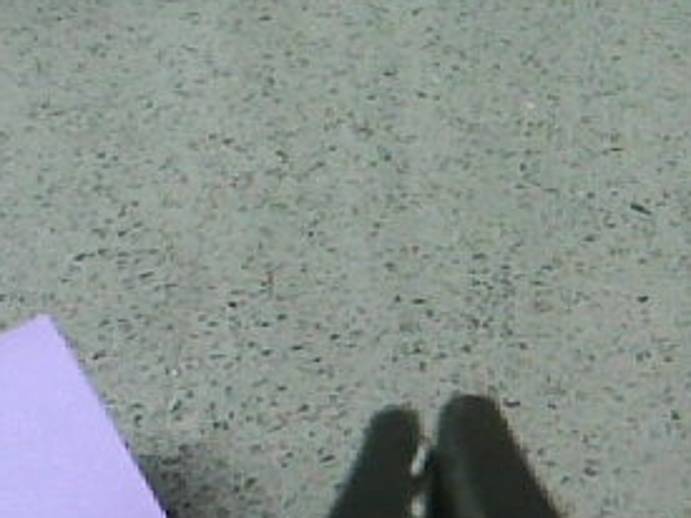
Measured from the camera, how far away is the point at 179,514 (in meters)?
0.29

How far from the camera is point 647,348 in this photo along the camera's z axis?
12.43 inches

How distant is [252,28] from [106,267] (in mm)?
108

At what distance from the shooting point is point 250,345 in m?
0.32

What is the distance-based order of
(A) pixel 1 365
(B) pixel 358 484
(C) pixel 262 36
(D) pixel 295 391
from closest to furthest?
1. (B) pixel 358 484
2. (A) pixel 1 365
3. (D) pixel 295 391
4. (C) pixel 262 36

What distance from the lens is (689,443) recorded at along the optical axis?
0.30 metres

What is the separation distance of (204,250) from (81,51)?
3.86 inches

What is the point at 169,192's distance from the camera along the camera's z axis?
35.7 cm

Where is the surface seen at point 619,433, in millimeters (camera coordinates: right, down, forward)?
(66, 42, 299)

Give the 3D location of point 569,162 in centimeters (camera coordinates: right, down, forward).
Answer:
(6.6, -2.8, 36.2)

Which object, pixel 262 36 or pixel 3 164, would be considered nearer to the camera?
pixel 3 164

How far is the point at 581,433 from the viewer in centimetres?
30.0

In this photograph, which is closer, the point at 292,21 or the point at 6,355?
the point at 6,355

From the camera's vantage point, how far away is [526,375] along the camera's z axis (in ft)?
1.02

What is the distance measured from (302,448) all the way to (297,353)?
0.092 feet

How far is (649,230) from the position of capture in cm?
34.3

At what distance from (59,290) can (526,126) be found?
0.471ft

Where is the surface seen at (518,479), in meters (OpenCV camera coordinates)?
(0.014, 0.017, 0.098)

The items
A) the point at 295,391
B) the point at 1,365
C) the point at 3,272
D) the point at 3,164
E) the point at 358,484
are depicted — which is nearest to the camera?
the point at 358,484

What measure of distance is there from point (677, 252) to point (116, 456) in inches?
6.85

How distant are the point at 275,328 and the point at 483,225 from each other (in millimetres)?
67

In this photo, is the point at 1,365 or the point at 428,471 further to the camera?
the point at 1,365

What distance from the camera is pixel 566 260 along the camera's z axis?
33.6 centimetres
